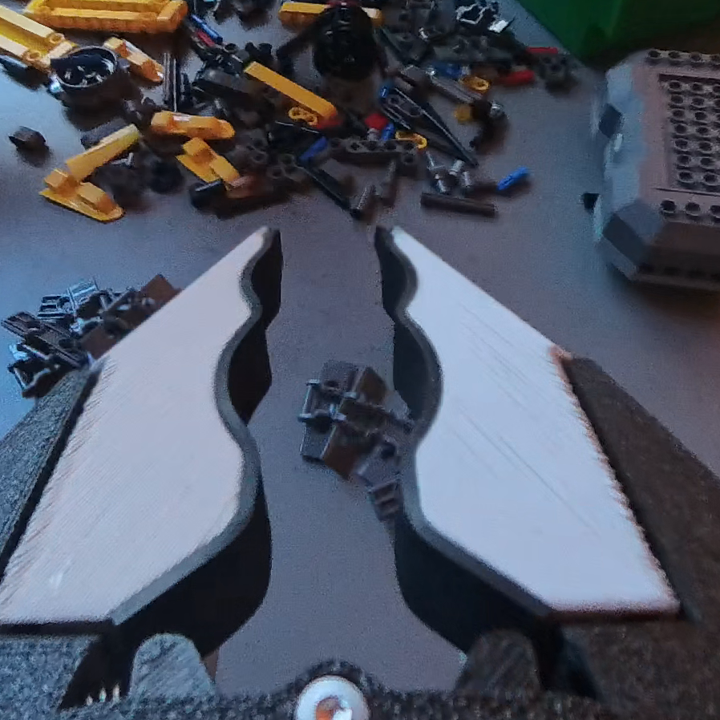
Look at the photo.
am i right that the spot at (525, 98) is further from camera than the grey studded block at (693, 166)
yes

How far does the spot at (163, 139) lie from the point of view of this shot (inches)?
11.4 inches, roughly.

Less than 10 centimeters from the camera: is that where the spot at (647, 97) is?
no

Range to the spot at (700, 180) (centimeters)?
I'd say 23.0 centimeters.

